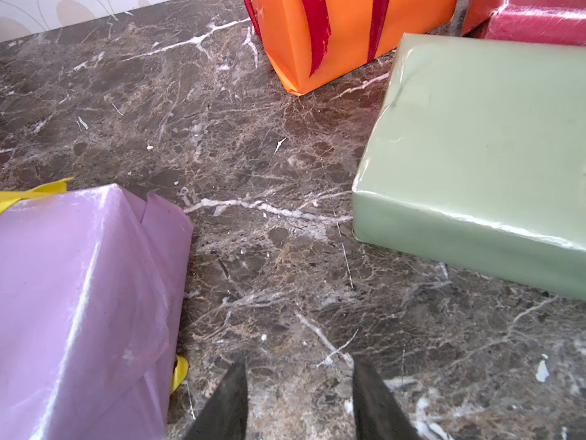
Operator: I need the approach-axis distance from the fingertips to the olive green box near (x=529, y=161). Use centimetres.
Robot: 8.3 centimetres
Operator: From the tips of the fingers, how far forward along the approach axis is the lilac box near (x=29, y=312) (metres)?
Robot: 0.037 metres
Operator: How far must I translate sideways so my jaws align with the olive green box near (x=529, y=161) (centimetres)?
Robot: 12.1 centimetres to the right
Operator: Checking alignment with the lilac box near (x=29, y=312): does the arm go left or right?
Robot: left
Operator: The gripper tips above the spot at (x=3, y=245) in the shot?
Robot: no
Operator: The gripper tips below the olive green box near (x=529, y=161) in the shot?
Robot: yes
